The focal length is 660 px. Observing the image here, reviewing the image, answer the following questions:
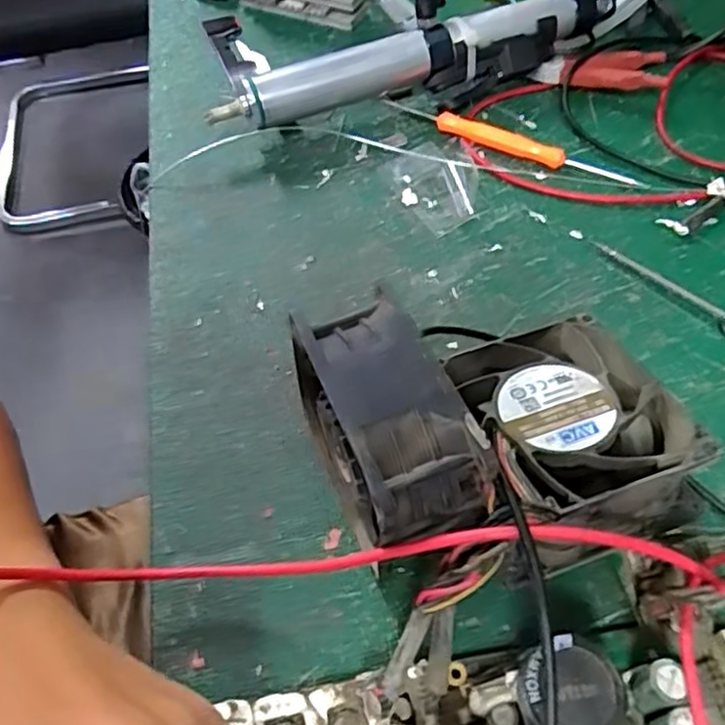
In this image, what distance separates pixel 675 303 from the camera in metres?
0.333

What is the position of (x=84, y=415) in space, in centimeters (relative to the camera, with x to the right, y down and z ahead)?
(-51.5, 9.2, 122.3)

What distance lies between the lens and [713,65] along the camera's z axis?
0.448m

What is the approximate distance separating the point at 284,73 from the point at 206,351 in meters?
0.178

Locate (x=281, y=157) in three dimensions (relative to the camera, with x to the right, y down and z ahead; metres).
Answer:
(-0.051, -0.128, 0.398)

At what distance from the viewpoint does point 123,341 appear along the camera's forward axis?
1.261 meters

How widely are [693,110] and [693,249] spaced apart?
128 millimetres

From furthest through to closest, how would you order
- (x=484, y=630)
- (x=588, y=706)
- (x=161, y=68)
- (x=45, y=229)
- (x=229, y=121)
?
(x=45, y=229) → (x=161, y=68) → (x=229, y=121) → (x=484, y=630) → (x=588, y=706)

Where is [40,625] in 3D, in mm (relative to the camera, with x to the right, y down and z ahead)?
(-97, 78, 204)

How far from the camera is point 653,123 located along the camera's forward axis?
1.338 ft

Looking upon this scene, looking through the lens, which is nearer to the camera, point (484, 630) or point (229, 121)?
point (484, 630)

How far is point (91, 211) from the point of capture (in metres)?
1.411

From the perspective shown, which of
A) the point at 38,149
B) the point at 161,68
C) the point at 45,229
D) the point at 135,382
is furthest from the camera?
the point at 38,149

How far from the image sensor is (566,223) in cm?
36.4

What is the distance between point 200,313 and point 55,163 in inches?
61.99

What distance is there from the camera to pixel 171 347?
0.318 m

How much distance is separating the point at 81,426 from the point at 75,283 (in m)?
0.300

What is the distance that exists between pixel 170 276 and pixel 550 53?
284 millimetres

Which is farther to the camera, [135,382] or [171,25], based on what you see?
[135,382]

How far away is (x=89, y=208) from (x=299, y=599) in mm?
1360

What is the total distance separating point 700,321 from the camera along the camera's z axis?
32.7cm

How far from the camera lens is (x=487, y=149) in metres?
0.394

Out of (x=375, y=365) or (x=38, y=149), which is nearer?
(x=375, y=365)
